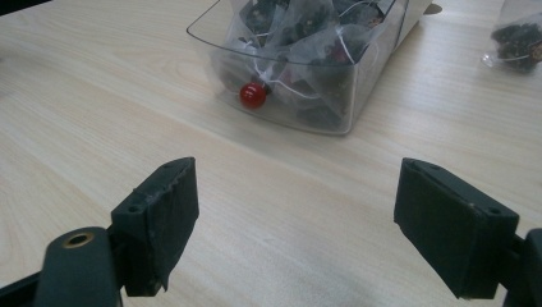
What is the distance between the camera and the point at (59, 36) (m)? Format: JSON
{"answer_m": 0.353}
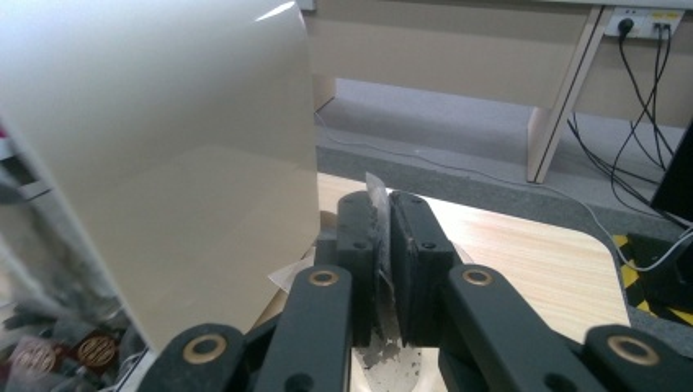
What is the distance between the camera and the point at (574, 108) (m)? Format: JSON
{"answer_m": 1.285}
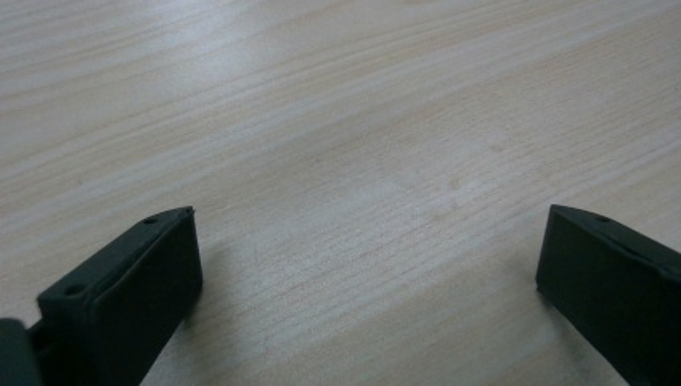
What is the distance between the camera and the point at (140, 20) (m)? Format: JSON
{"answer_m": 0.165}
